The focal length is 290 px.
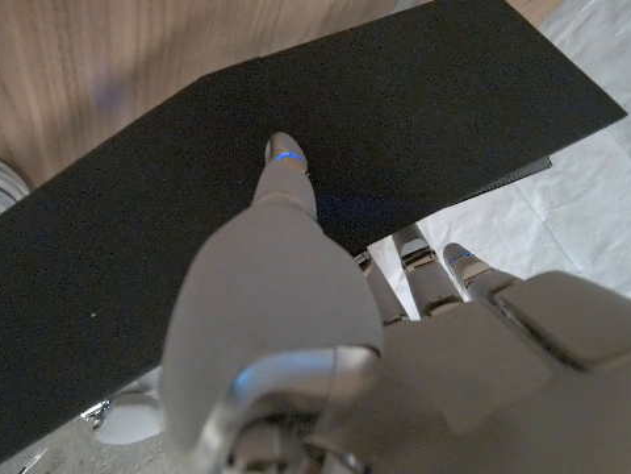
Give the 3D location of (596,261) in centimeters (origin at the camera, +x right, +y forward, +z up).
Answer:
(39.3, 38.2, -3.1)

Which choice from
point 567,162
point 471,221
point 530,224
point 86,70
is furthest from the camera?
point 471,221

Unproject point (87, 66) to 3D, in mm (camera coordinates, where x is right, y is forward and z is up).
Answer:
(-139, 193, 96)

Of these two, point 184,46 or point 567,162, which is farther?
point 567,162

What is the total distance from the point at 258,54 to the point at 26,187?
0.200 m

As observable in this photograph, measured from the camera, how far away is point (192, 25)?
20.0 centimetres

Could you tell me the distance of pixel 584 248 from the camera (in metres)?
0.389

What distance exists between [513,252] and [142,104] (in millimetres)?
519

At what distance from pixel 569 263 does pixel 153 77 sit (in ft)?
1.774

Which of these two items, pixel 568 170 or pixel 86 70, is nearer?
pixel 86 70

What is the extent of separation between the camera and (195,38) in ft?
0.681

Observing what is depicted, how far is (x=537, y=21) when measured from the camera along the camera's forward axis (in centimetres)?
38.2

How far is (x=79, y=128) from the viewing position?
224 millimetres

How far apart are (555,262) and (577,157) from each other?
0.140 m

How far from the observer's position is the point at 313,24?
0.237 metres

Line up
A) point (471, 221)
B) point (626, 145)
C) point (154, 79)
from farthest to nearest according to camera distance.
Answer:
1. point (471, 221)
2. point (626, 145)
3. point (154, 79)

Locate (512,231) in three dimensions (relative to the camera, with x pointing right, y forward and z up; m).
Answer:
(0.319, 0.454, 0.008)

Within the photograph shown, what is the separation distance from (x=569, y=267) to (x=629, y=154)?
0.491 ft

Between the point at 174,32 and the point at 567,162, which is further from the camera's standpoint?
the point at 567,162

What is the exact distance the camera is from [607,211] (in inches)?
14.41

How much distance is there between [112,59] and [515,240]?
1.733ft

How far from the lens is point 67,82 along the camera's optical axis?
0.642 ft

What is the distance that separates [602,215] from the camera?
0.370 m
